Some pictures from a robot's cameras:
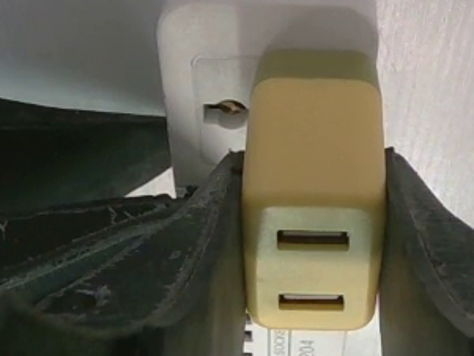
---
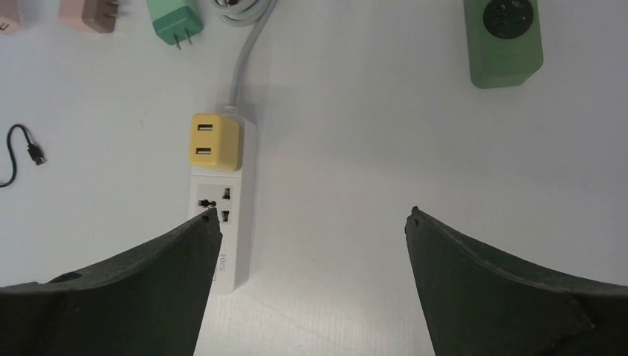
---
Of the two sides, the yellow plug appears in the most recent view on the left.
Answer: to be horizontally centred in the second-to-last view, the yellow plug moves left.
